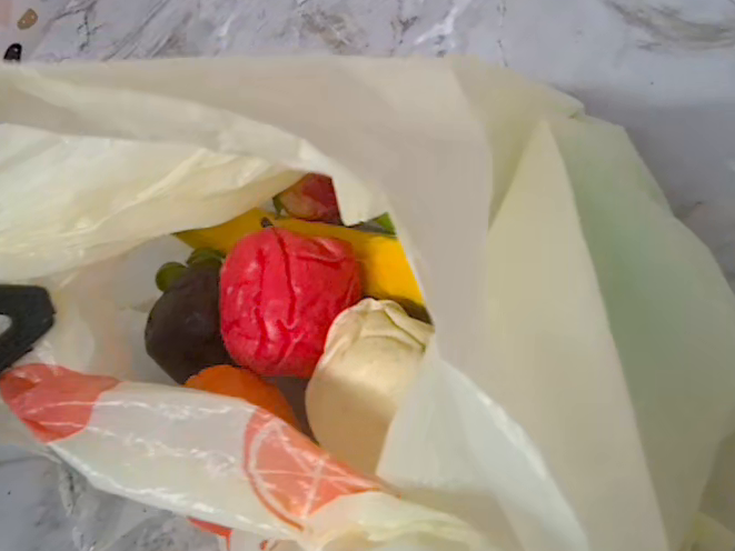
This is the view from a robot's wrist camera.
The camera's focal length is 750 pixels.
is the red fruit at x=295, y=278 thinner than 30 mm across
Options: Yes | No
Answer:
No
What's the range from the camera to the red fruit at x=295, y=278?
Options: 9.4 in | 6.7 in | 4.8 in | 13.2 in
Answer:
13.2 in
